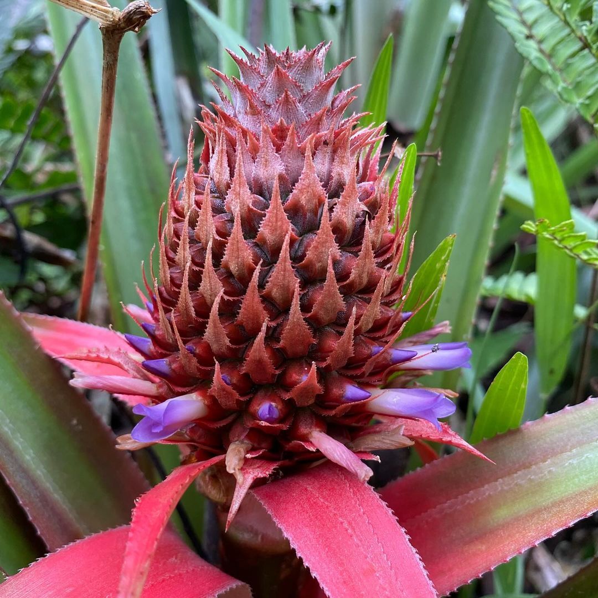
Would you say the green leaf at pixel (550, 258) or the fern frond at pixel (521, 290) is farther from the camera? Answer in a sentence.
As for the green leaf at pixel (550, 258) and the fern frond at pixel (521, 290), the farther away is the fern frond.

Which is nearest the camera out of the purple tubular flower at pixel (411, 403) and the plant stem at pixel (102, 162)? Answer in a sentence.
Comparing the purple tubular flower at pixel (411, 403) with the plant stem at pixel (102, 162), the nearer to the camera is the purple tubular flower.

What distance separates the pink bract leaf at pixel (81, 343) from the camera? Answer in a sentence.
The pink bract leaf at pixel (81, 343) has a depth from the camera of 23.3 centimetres.

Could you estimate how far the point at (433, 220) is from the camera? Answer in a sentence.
In this image, the depth of the point at (433, 220) is roughly 26.9 centimetres.

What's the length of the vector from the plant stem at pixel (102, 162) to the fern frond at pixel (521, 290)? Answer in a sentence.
The distance from the plant stem at pixel (102, 162) to the fern frond at pixel (521, 290) is 16.6 centimetres.

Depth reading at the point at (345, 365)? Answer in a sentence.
From the lens, the point at (345, 365) is about 20.0 centimetres away.

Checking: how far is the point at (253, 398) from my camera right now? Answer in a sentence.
The point at (253, 398) appears at a camera distance of 19.5 centimetres.

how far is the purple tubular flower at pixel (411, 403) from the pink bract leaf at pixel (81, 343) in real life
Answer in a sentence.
The distance from the pink bract leaf at pixel (81, 343) to the purple tubular flower at pixel (411, 403) is 9.8 centimetres.

